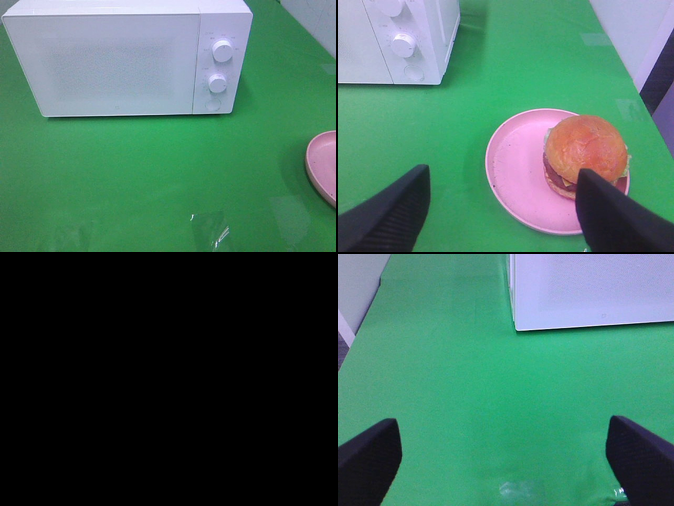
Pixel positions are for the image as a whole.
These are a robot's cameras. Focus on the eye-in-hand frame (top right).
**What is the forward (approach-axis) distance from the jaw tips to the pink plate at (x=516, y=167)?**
Approx. 25.0 centimetres.

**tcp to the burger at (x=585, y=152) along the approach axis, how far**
Approx. 17.6 centimetres.

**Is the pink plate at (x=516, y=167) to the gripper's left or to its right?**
Right.

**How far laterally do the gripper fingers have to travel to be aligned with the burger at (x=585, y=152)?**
Right: 9.9 centimetres.

